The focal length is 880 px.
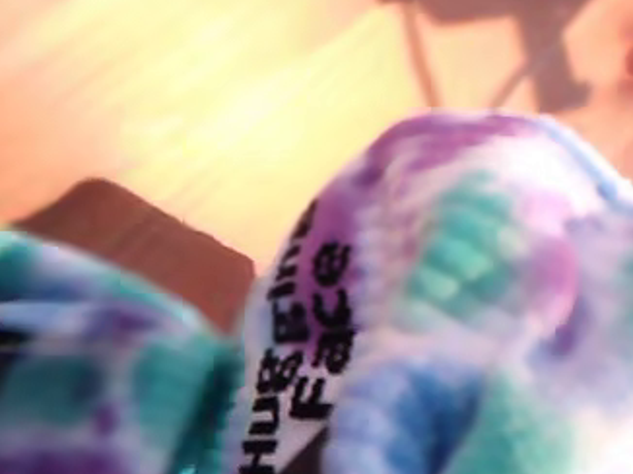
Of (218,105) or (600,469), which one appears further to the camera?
(218,105)

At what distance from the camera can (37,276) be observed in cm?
19.5

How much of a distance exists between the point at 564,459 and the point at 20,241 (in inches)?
5.65

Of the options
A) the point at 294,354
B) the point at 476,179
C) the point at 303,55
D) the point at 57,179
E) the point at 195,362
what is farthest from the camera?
the point at 303,55

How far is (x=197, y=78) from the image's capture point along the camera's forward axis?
225mm

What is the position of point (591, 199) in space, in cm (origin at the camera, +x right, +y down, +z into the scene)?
(3.7, -0.5, 11.7)

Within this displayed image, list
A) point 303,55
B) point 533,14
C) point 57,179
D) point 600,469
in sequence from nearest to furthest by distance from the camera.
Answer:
point 600,469
point 57,179
point 303,55
point 533,14

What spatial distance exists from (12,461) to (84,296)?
0.036 m

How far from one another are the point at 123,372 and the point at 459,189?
3.80 inches

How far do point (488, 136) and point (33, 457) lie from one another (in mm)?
117

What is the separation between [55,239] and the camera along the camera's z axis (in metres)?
0.214

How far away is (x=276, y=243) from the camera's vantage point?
0.238 metres

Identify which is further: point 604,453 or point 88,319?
point 88,319

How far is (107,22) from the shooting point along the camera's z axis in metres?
0.214

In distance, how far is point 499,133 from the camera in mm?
129

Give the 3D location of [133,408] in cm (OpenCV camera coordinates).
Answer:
(-3.7, 3.5, 18.3)

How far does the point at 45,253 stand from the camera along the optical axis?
195mm

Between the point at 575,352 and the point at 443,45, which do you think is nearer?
the point at 575,352

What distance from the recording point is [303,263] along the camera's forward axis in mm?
147

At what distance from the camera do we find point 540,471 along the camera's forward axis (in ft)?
0.266

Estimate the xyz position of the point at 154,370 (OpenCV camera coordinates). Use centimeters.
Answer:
(-3.3, 2.7, 18.5)

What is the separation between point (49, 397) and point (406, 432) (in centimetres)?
11.8
